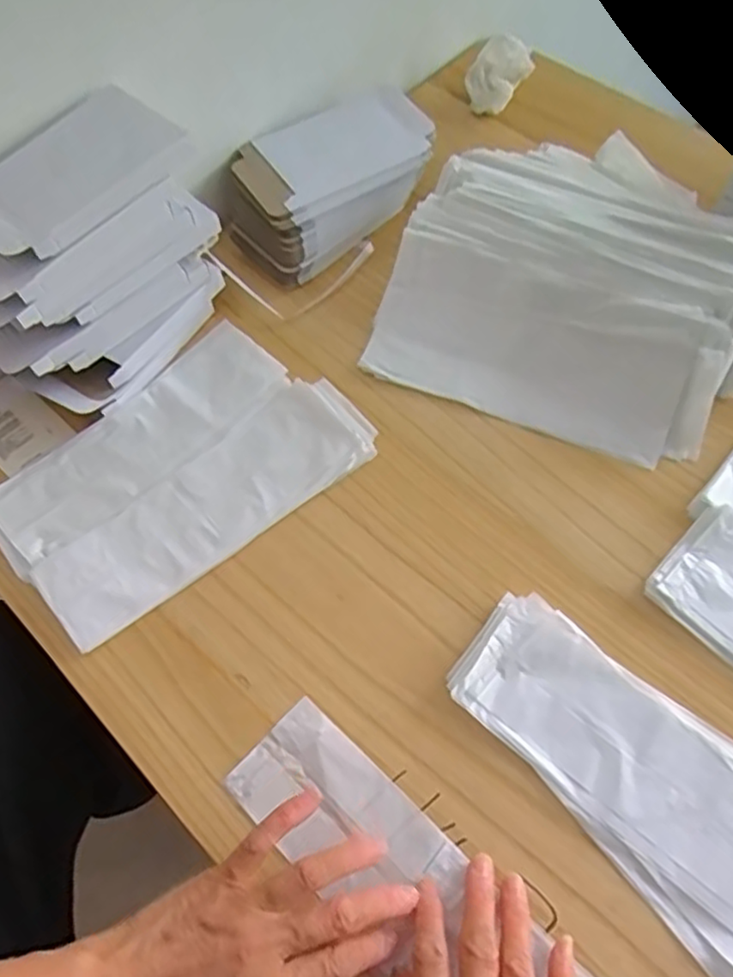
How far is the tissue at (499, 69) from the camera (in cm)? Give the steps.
Opposite edges: (523, 42), (471, 109)
Real span ≈ 8.9 cm
Span in the image = √((523 − 471)² + (109 − 42)²) = 85 px
Focal length ≈ 680 px
Distance from the camera = focal length × real span ÷ span in the image = 680 × 8.9 ÷ 85 = 71.2 cm
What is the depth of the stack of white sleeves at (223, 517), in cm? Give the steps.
Opposite edges: (53, 614), (354, 407)
Real span ≈ 27.5 cm
Span in the image = √((354 − 53)² + (614 − 407)²) = 365 px
Distance from the camera = focal length × real span ÷ span in the image = 680 × 27.5 ÷ 365 = 51.2 cm
